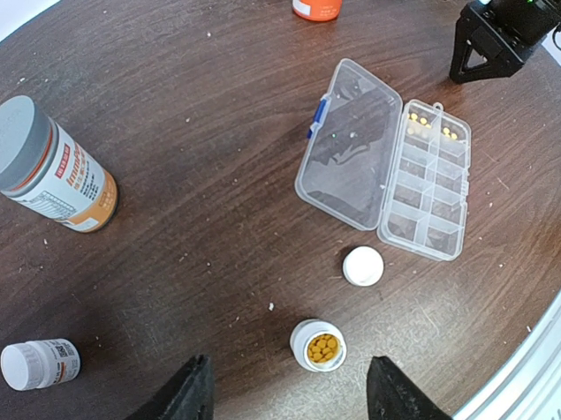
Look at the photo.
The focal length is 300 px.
Is pixel column 227, row 408 located more distant from the camera compared to pixel column 53, row 99? (yes/no)
No
what is distance of pixel column 251, row 182 to the camera
Close to 21.7 cm.
Guess how far pixel column 534, row 228 is from the lens.
The camera is 21.4 cm from pixel column 534, row 228.
Depth estimate for pixel column 42, row 218, please.
About 20.3 cm from the camera.
Say the depth of pixel column 274, row 349.
It's roughly 18.1 cm from the lens.
Report the depth value at pixel column 69, row 108.
Roughly 23.8 cm.
In the actual world, pixel column 42, row 218 is how far from pixel column 274, row 349?
Straight line: 22.1 cm.
